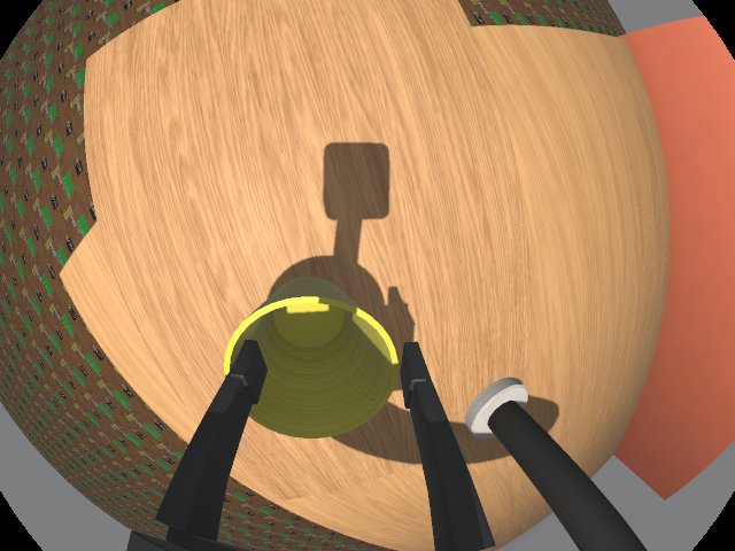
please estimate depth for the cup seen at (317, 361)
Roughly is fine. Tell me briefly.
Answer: The depth of the cup seen at (317, 361) is 8 inches.
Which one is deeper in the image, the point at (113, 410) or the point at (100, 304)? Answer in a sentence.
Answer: Between the point at (100, 304) and the point at (113, 410), the greater distance from the camera belongs to the point at (113, 410).
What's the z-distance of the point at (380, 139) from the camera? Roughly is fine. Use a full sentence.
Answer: The camera's distance to the point at (380, 139) comes out to 7 inches.
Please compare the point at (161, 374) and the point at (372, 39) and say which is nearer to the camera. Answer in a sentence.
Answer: In this photo, of the point at (161, 374) and the point at (372, 39), the one closer to the camera is the point at (372, 39).
